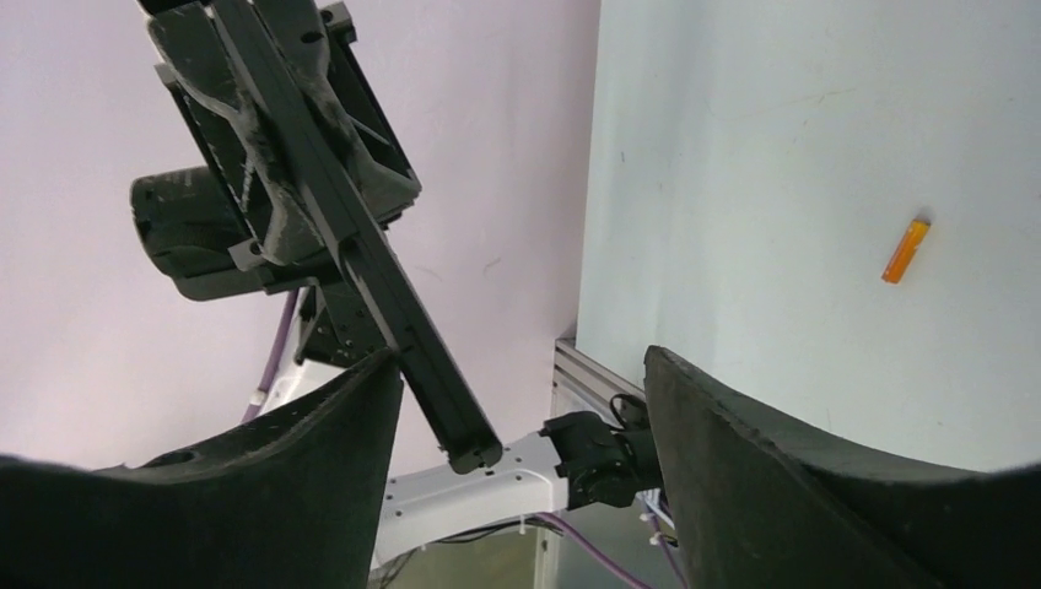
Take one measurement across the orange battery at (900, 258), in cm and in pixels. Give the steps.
Actual span: about 4.3 cm
Endpoints: (888, 281), (922, 220)
Span in pixels = sqrt((922 - 888)^2 + (281 - 220)^2) = 70 px
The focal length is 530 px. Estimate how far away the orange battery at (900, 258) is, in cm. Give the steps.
Depth = focal length * actual span / span in pixels = 530 * 4.3 / 70 = 32.6 cm
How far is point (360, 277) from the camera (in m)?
0.117
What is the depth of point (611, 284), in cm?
69.4
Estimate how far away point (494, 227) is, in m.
0.777
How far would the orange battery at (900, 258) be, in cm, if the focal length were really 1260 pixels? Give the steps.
Depth = focal length * actual span / span in pixels = 1260 * 4.3 / 70 = 77.4 cm
